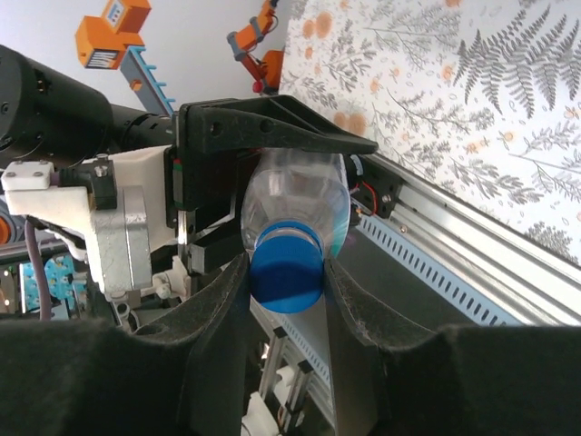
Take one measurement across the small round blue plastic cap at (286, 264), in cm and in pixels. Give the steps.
Physical size ≈ 3.1 cm
Opposite edges: (286, 235), (286, 312)
Apparent size = 312 - 235 = 77 px
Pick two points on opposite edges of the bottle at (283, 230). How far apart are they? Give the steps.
Physical size ≈ 5.1 cm
Opposite edges: (241, 225), (344, 238)
Apparent size = sqrt((344 - 241)^2 + (238 - 225)^2) = 104 px
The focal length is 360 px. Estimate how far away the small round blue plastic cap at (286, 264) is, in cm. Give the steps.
Distance = focal length * physical size / apparent size = 360 * 3.1 / 77 = 14.5 cm
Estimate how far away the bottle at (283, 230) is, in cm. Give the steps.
Distance = focal length * physical size / apparent size = 360 * 5.1 / 104 = 17.7 cm
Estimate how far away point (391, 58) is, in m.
0.491
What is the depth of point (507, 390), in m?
0.031
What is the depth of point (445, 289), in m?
0.484
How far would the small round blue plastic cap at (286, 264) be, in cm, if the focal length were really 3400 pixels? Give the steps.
Distance = focal length * physical size / apparent size = 3400 * 3.1 / 77 = 136.9 cm
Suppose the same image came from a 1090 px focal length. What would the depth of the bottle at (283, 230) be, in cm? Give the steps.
Distance = focal length * physical size / apparent size = 1090 * 5.1 / 104 = 53.5 cm
